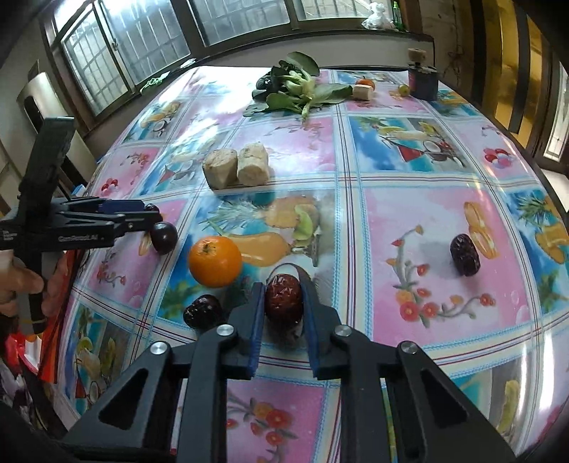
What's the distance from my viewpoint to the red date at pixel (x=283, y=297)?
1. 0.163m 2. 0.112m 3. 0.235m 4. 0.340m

2.

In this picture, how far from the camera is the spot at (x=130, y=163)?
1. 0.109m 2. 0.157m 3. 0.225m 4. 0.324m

4.

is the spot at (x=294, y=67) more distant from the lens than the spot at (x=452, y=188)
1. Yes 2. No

1.

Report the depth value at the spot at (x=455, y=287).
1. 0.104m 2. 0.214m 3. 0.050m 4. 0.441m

1.

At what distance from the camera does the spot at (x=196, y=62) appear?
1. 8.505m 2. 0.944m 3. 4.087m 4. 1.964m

2.

